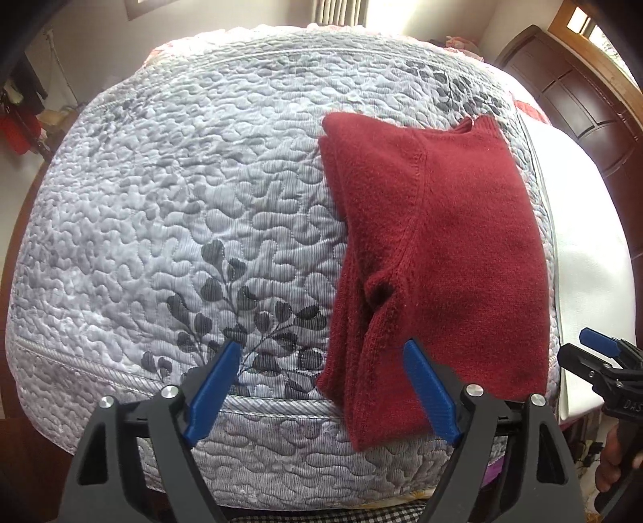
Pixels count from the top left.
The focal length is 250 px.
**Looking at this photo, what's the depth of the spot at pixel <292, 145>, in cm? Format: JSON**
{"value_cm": 24.6}

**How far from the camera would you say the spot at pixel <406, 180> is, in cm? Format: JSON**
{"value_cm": 16.8}

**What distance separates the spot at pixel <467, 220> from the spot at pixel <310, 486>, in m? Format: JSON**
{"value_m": 0.281}

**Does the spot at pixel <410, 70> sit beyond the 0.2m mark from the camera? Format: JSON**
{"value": true}

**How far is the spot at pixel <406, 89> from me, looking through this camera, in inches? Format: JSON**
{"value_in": 10.4}

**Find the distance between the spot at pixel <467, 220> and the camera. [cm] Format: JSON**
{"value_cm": 17.7}

